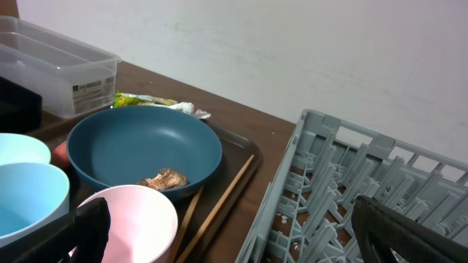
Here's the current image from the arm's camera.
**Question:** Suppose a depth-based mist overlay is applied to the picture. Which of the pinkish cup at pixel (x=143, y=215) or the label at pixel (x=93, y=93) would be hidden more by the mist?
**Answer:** the label

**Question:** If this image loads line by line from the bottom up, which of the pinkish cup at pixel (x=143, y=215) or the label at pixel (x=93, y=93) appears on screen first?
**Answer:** the pinkish cup

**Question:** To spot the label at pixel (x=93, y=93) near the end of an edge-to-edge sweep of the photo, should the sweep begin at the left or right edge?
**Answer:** right

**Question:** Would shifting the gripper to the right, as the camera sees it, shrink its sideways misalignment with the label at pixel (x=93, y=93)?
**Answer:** no

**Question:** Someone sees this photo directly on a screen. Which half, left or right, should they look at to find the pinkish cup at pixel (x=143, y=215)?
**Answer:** left

